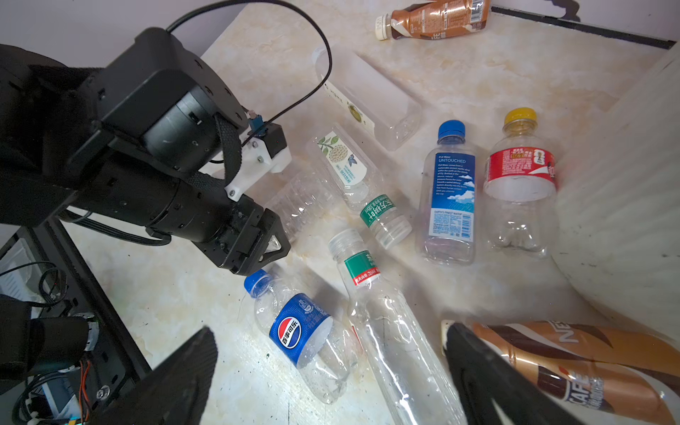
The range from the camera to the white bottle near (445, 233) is nine inches.
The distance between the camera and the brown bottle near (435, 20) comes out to fourteen inches.
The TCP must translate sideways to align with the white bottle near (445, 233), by five inches right.
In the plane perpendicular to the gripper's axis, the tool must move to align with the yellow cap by nine inches right and two inches up.
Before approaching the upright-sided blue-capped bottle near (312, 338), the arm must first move one inch left and five inches down.
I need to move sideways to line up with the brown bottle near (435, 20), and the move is six inches right.
